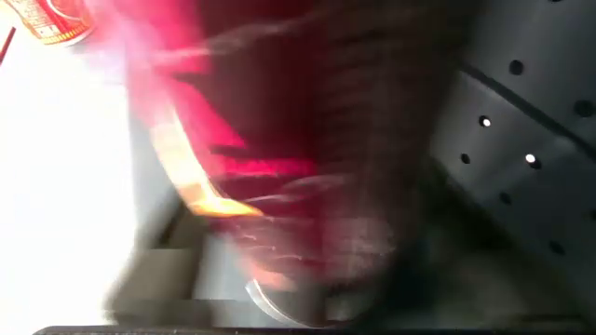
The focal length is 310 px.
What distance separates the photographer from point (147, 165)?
0.22 metres

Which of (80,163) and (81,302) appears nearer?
(81,302)

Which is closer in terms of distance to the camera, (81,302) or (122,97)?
(81,302)

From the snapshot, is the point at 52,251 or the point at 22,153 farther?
the point at 22,153

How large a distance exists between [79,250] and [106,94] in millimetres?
168

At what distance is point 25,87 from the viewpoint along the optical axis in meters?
0.31

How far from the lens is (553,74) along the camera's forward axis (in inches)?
4.14

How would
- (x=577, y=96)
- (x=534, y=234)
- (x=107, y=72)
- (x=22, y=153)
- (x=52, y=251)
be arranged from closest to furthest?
(x=577, y=96), (x=534, y=234), (x=52, y=251), (x=22, y=153), (x=107, y=72)

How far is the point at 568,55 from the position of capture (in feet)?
0.33

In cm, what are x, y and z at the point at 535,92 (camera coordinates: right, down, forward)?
(8.9, -2.8, 11.2)

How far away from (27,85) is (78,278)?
0.859ft

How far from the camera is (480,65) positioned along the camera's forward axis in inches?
5.00

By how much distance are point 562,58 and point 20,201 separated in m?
0.31

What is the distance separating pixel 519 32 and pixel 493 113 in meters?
0.03

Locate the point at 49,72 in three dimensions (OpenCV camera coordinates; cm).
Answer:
(-27.0, -10.4, 32.8)

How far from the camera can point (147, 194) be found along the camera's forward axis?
20.2 cm

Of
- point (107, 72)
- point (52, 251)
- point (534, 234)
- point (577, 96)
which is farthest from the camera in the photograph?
point (107, 72)

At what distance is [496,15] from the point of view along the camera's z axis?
0.12 meters

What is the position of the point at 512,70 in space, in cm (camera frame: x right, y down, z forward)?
(8.3, -3.7, 11.6)

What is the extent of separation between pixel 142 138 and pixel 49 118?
0.11 meters

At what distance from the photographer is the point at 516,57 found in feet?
0.37

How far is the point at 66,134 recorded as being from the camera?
254mm

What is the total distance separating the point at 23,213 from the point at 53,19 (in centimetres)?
20.7
